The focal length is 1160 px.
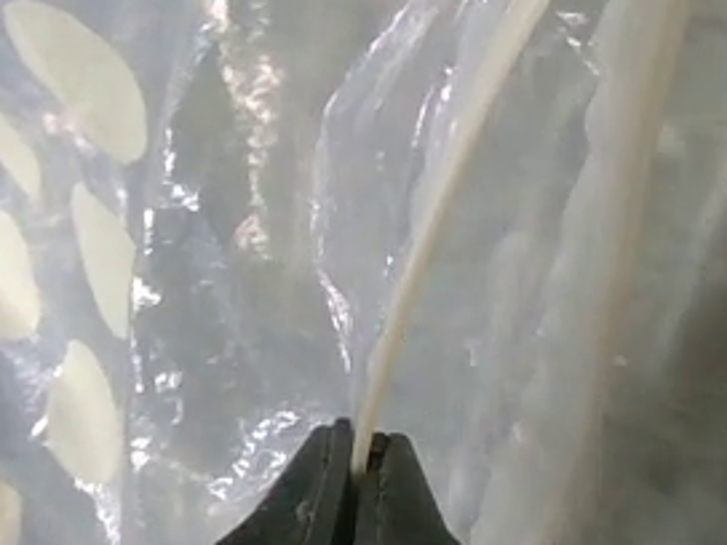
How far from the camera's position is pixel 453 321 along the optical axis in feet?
0.59

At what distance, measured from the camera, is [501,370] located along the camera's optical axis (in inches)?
6.86

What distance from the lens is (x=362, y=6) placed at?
0.614 feet

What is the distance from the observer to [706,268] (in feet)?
0.45

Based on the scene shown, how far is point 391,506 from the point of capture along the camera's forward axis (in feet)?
0.37

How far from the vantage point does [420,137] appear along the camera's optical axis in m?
0.18

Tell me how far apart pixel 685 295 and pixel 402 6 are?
0.221 feet

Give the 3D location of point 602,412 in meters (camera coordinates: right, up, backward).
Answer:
(0.033, -0.019, -0.156)

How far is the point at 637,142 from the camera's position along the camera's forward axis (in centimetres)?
14.3

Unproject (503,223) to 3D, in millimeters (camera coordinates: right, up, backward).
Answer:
(20, 7, -168)

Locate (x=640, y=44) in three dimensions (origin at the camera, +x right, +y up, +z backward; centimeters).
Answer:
(3.3, 2.7, -13.9)

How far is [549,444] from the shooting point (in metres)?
0.17

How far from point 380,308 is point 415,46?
45 millimetres

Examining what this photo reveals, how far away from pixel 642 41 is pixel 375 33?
57 millimetres

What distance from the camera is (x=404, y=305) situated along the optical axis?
0.608 feet
